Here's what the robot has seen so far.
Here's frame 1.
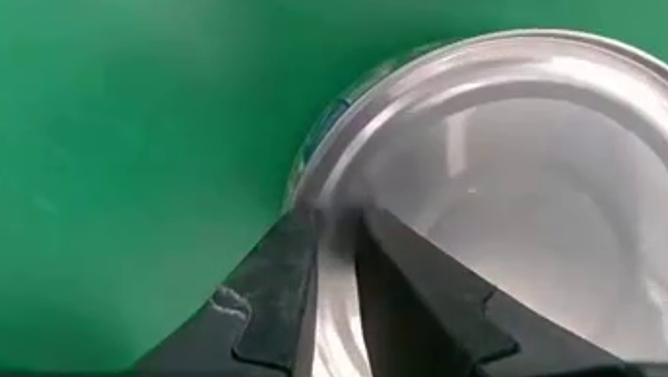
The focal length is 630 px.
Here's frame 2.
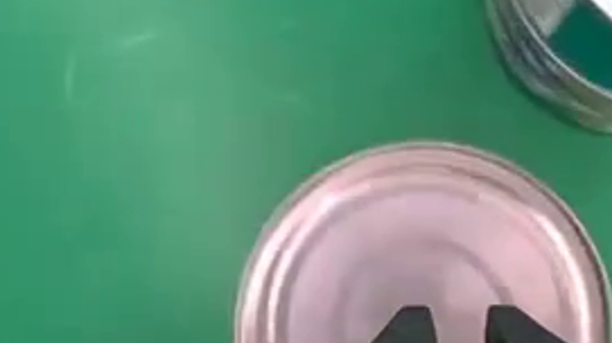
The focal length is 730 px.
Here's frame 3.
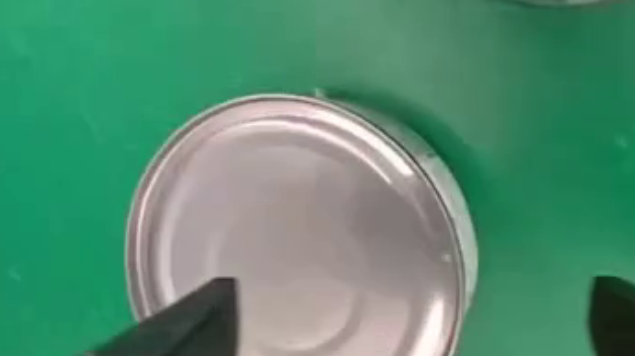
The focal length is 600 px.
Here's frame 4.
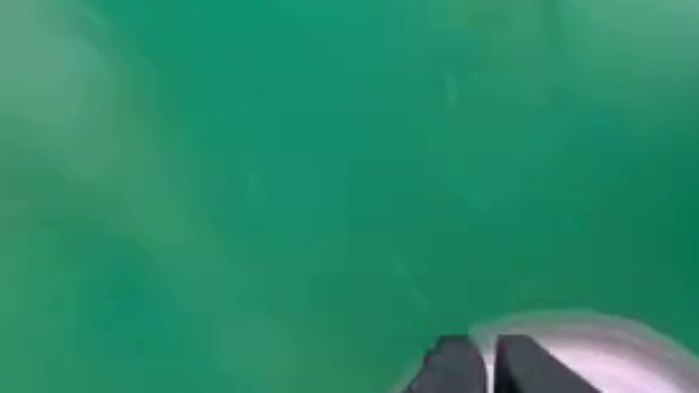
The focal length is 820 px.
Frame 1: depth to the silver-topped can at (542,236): 135 mm
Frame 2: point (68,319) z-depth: 202 mm
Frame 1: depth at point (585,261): 138 mm
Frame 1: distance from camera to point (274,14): 129 mm
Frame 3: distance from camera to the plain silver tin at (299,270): 139 mm
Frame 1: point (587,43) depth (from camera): 123 mm
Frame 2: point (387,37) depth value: 207 mm
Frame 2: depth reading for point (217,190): 204 mm
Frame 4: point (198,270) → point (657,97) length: 170 mm
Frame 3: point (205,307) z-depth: 91 mm
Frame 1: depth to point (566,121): 127 mm
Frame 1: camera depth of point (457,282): 79 mm
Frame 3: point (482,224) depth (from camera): 153 mm
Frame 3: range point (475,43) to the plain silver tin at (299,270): 71 mm
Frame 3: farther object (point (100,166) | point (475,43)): point (100,166)
